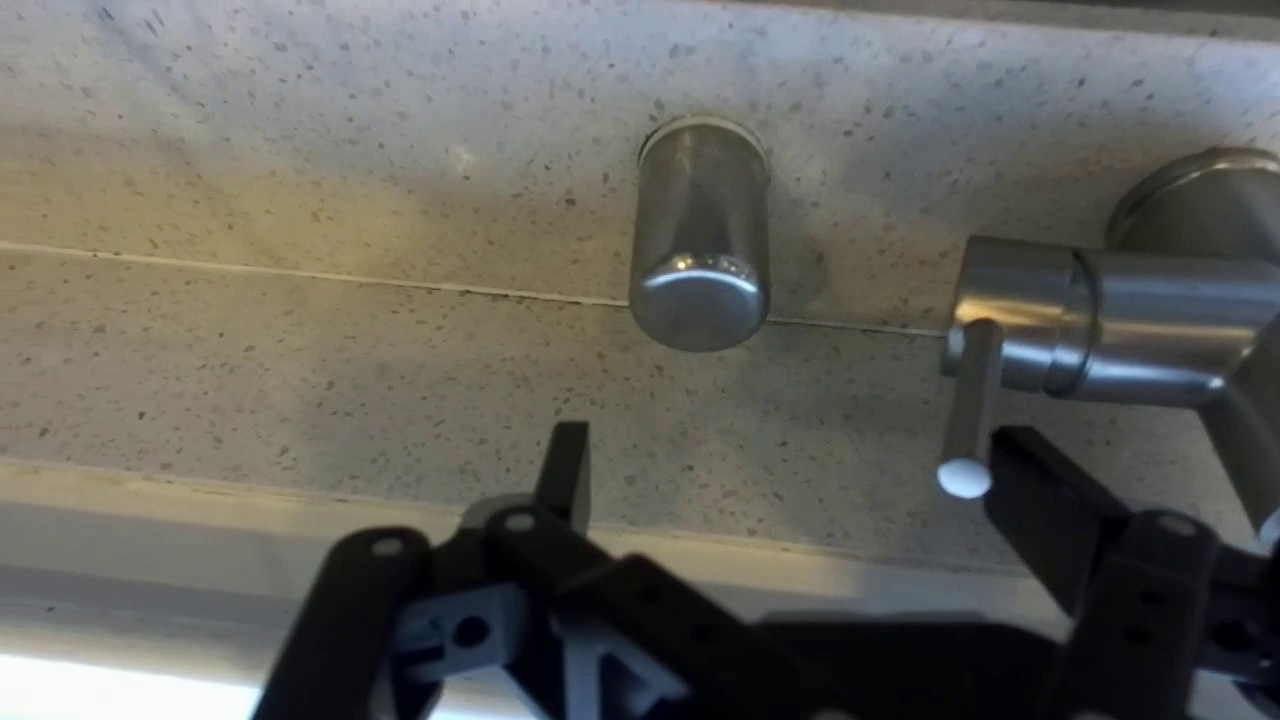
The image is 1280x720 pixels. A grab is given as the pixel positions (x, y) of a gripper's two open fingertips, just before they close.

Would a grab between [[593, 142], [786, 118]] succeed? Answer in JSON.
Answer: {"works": false, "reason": "misses"}

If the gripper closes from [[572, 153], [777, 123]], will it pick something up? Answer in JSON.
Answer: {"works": false, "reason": "misses"}

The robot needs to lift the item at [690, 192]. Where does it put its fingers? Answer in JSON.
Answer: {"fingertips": [[601, 232], [804, 247]]}

